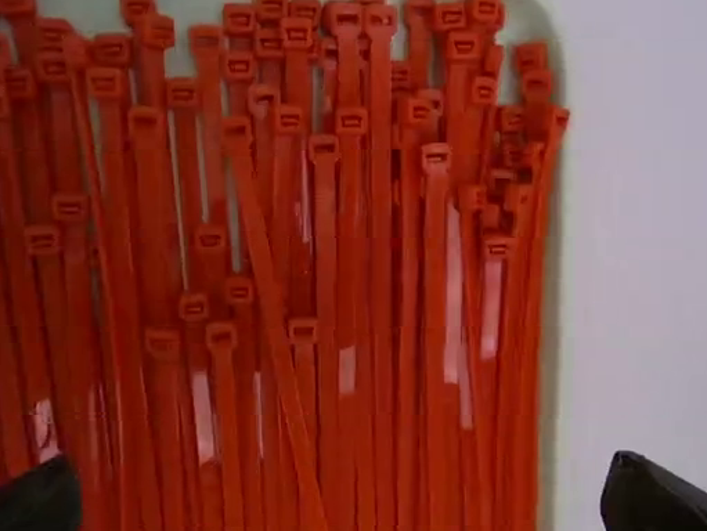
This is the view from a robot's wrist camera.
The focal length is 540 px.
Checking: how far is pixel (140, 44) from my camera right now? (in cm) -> 15 centimeters
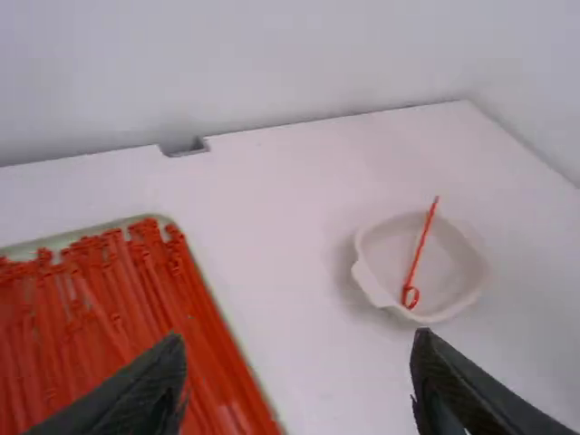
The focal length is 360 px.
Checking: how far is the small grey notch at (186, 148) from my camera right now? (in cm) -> 54 centimeters
